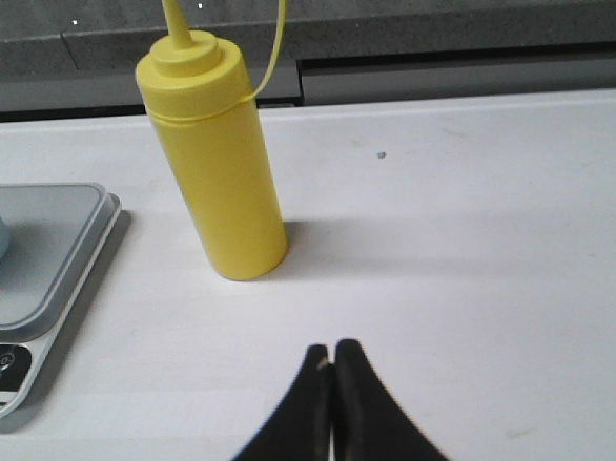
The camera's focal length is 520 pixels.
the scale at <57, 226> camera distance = 40.2 centimeters
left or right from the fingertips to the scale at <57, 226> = left
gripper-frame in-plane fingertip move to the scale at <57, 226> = 21.8 centimeters to the left / 6.0 centimeters down
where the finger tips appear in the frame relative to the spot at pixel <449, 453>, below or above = above
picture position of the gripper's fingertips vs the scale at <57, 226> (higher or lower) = lower
